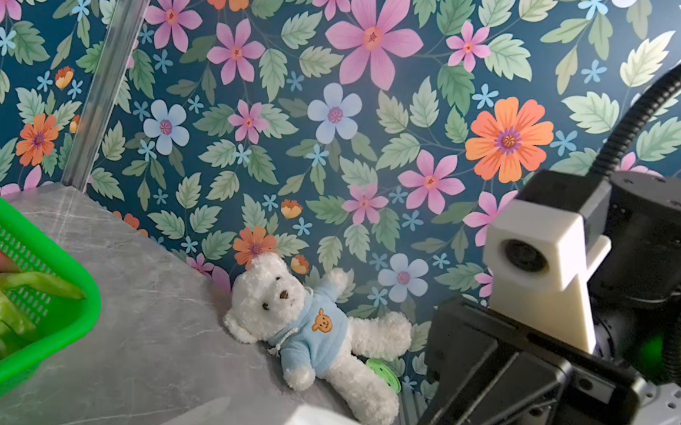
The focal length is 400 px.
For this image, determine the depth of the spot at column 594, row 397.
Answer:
19.6 centimetres or so.
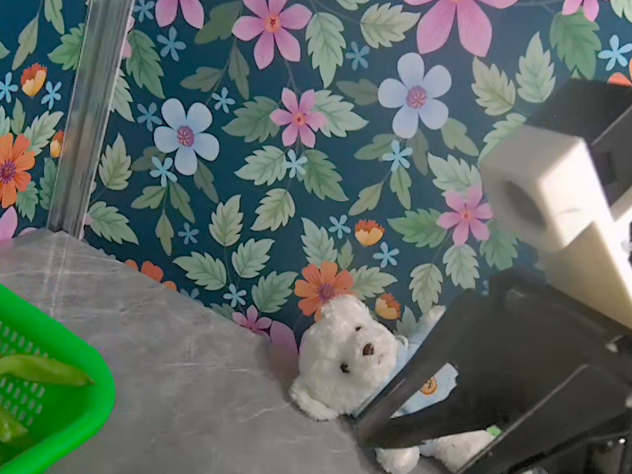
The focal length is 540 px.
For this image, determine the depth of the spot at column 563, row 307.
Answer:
19.7 centimetres or so.
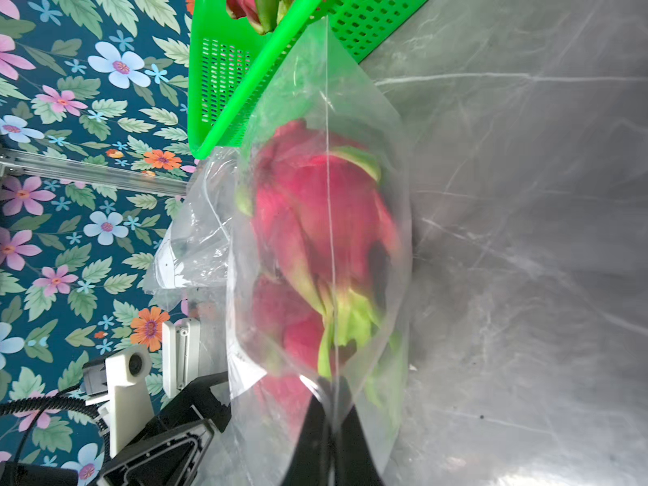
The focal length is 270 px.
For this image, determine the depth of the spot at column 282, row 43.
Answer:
19.6 centimetres or so.
